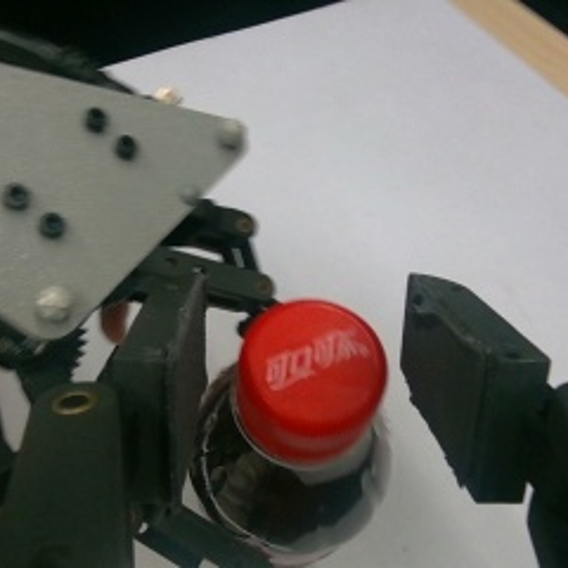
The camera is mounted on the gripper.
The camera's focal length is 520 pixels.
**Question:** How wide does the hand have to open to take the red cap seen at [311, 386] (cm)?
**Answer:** 2.5 cm

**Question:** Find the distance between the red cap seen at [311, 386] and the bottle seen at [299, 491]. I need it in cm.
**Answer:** 5.3 cm

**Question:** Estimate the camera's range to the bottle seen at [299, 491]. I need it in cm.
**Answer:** 12.8 cm

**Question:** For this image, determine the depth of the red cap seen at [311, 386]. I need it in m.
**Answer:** 0.087 m

